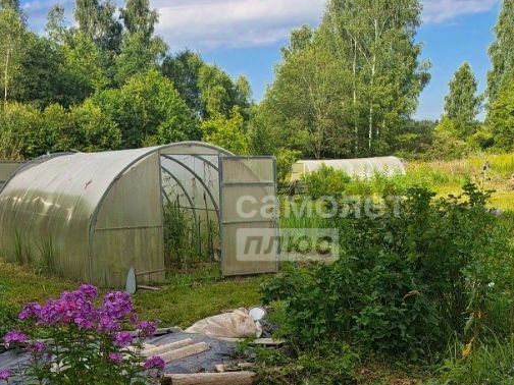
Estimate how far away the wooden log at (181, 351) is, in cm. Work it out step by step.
Endpoints: (162, 359), (208, 344)
True span ~ 36.4 cm
Span in pixels = sqrt((208 - 162)**2 + (359 - 344)**2) = 48 px
Focal length ~ 710 px
Distance = focal length * true span / span in pixels = 710 * 36.4 / 48 = 538.4 cm
